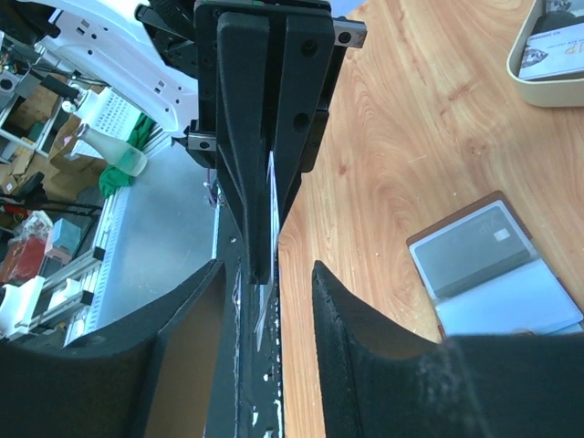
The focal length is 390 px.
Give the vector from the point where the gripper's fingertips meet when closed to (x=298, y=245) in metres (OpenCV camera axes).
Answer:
(0.019, 0.017, 0.372)

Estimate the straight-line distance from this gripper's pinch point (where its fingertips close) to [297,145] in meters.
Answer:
0.067

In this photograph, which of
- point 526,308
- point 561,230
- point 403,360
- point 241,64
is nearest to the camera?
point 403,360

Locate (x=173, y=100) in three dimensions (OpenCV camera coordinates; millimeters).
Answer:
(-160, -159, 523)

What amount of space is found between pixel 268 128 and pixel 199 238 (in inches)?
20.21

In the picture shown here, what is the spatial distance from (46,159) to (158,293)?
3.466 meters

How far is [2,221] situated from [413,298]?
4.802 m

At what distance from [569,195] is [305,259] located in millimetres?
283

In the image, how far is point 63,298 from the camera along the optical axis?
886 millimetres

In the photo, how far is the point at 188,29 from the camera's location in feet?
0.934

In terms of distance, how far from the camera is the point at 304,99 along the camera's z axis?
0.179m

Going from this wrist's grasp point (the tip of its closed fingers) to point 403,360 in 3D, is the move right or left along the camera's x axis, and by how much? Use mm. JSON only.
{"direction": "right", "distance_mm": 22}

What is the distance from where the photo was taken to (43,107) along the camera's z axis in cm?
395.1

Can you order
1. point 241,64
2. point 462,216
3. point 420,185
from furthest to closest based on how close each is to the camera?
1. point 420,185
2. point 462,216
3. point 241,64

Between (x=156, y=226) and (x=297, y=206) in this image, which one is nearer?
(x=297, y=206)

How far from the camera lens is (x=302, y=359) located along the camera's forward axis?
436mm

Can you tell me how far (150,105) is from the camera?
20.60 inches

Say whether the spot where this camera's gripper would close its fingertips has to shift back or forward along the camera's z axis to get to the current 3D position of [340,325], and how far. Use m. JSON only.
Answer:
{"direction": "back", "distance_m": 0.065}

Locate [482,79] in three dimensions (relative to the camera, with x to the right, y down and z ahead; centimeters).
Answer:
(21.9, -16.0, 45.5)

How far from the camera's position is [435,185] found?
0.431 m

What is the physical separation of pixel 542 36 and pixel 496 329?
0.297 m

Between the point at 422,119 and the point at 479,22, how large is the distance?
15.0 centimetres

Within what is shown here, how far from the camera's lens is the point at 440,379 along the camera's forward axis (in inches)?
1.33

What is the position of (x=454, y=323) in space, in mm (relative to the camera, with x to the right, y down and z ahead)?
(139, 89, 338)

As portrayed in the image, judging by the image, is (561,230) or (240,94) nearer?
(240,94)

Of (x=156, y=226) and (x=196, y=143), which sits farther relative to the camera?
(x=156, y=226)

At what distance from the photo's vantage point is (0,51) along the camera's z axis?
27.85 inches
